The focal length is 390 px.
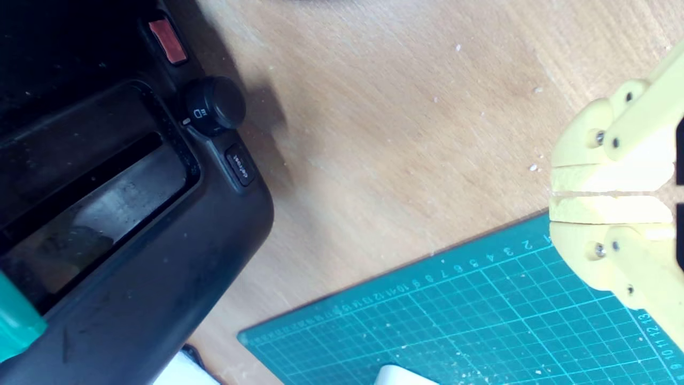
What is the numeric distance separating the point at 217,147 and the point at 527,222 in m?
0.213

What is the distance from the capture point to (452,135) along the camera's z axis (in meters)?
0.261

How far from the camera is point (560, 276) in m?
0.284

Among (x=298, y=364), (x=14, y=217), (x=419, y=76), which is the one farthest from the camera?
(x=298, y=364)

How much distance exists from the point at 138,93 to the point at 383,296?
25.7 centimetres

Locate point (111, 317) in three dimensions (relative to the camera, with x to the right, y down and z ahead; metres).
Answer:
(-0.107, 0.056, 0.197)

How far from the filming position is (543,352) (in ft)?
1.081

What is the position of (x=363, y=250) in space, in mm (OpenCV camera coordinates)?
(29, 42, 348)

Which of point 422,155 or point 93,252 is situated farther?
point 422,155

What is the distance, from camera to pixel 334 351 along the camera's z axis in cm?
44.6

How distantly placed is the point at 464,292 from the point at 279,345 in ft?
0.827

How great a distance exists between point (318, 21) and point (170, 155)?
0.124 meters

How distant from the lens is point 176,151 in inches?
9.54

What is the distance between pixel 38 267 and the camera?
0.174 metres

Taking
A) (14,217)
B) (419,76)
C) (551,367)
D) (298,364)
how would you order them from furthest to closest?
(298,364)
(551,367)
(419,76)
(14,217)

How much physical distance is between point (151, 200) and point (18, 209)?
6.3 cm

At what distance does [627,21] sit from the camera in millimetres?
195

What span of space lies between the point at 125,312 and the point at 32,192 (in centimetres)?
7.1

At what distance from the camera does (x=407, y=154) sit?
281mm

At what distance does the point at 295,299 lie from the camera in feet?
1.396

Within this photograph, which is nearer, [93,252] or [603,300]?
[93,252]

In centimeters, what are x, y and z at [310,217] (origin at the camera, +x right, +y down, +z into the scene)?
(-1.8, 1.3, 35.1)

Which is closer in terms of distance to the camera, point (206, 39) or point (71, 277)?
point (71, 277)
